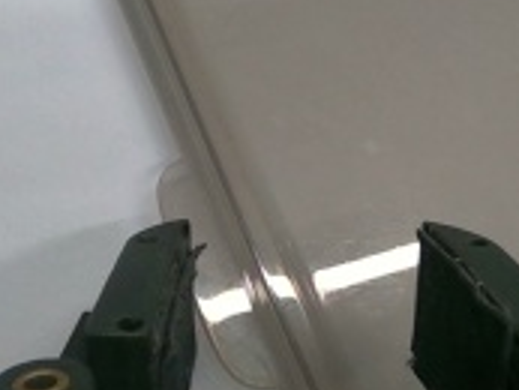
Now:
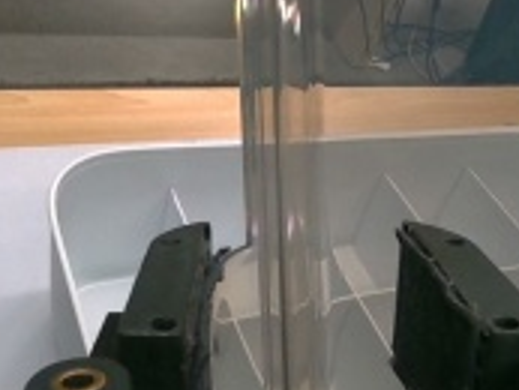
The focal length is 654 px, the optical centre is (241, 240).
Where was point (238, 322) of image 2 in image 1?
moved
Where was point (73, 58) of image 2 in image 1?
out of view
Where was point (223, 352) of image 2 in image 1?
moved
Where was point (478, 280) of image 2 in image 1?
on the gripper
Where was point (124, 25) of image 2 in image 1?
out of view
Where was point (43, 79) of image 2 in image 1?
out of view
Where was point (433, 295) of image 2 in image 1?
on the gripper
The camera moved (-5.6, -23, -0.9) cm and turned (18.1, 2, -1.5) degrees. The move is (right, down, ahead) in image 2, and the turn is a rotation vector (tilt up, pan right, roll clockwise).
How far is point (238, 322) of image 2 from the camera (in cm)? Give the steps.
Match in image 1: it moved, so can't triangulate
Depth by eye ≈ 9.2 cm
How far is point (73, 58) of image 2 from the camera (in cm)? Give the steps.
Match in image 1: out of view, so can't triangulate
Depth by eye ≈ 150.4 cm
